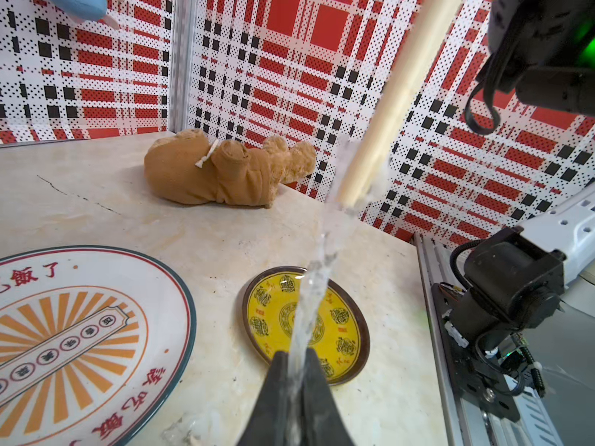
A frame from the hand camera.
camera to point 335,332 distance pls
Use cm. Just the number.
30.2

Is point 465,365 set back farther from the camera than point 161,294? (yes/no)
yes

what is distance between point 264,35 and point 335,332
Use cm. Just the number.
63.5

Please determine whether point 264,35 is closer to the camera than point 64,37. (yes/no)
no

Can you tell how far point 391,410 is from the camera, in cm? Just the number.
25.2

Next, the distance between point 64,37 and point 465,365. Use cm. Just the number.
81.4

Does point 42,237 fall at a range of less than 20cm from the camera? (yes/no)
no

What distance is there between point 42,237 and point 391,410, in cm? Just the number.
41.5

